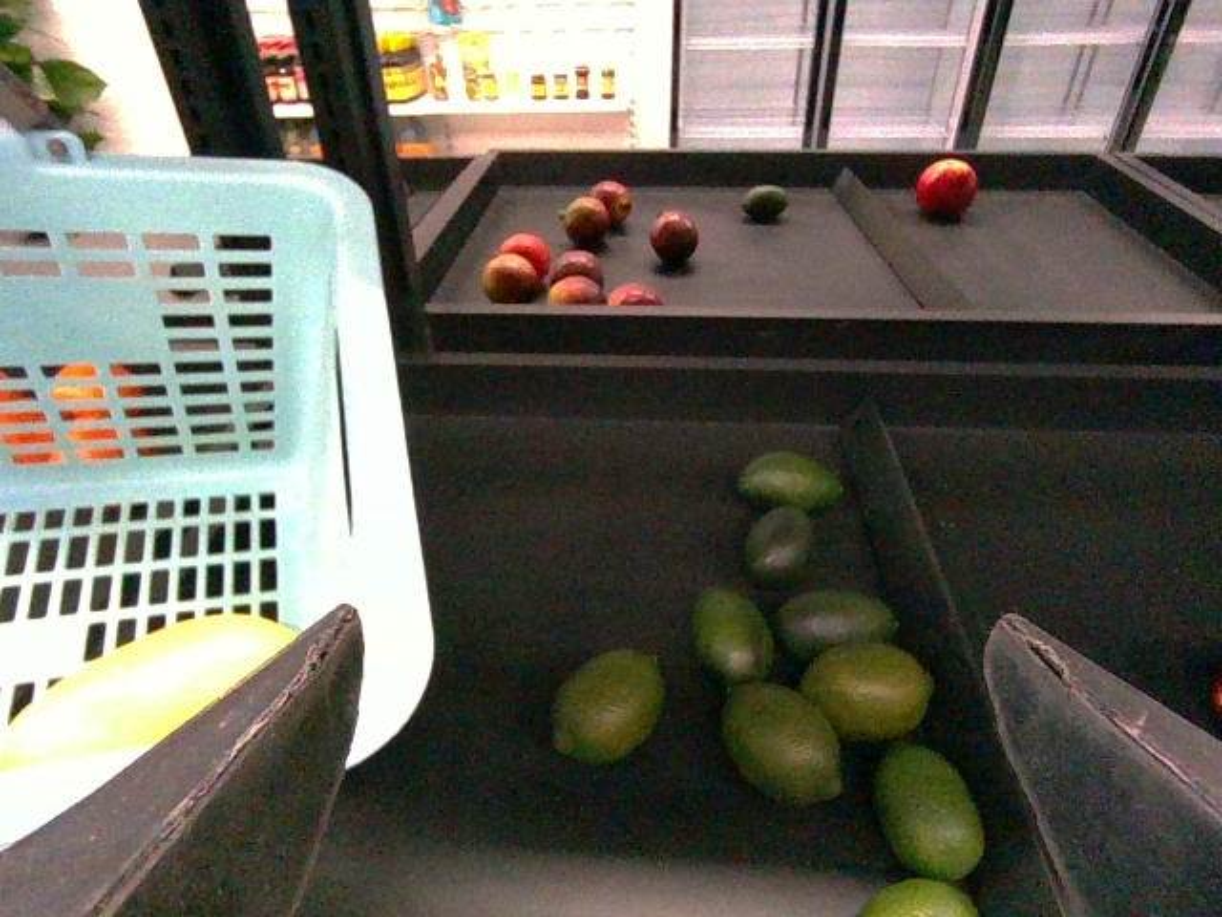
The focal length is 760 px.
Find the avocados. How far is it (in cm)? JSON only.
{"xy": [781, 742], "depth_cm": 47.5}
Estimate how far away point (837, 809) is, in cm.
49.0
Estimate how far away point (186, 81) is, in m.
0.751
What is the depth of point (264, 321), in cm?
38.4
